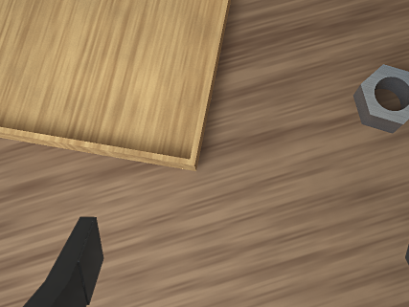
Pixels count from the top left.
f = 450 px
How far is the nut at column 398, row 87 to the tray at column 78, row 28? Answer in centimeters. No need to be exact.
24 centimeters
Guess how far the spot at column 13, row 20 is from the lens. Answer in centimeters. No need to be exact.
35 centimeters
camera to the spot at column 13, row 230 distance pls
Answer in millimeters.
309 millimeters
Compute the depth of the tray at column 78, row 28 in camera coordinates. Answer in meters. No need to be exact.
0.34 meters
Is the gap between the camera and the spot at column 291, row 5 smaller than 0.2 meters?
No
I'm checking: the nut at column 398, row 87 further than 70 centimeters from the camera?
No
